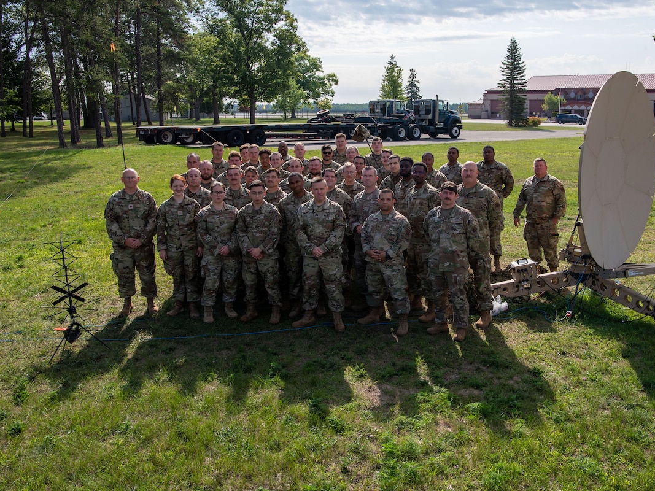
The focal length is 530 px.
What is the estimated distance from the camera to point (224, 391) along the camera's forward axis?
5.59 meters

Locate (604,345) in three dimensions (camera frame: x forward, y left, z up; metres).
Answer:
(6.25, -3.32, -1.19)

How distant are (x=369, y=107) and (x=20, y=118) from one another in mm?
37410

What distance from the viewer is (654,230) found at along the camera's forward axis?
11.6 m

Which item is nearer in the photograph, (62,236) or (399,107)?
(62,236)

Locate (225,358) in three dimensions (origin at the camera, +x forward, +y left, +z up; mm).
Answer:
(6432, 1222, -1362)

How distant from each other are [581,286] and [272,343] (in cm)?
485

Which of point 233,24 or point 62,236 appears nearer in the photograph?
point 62,236

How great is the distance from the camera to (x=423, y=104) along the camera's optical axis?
36345 mm

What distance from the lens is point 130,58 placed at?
164ft

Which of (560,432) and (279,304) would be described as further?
(279,304)

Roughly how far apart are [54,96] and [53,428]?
31.1m

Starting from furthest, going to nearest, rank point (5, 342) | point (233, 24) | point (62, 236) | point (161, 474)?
point (233, 24), point (62, 236), point (5, 342), point (161, 474)

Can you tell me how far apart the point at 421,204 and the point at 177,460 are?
4.56 metres

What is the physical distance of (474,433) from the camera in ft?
15.5

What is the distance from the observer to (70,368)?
6.28 m

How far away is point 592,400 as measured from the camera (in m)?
5.14

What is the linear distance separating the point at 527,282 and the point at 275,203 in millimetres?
3698

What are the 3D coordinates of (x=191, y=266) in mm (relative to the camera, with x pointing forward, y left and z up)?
(7622, 1926, -293)

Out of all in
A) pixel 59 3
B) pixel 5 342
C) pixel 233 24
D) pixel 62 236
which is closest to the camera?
pixel 5 342

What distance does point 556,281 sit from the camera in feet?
23.9

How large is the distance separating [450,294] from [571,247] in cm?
213

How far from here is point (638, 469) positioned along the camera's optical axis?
4.20 meters
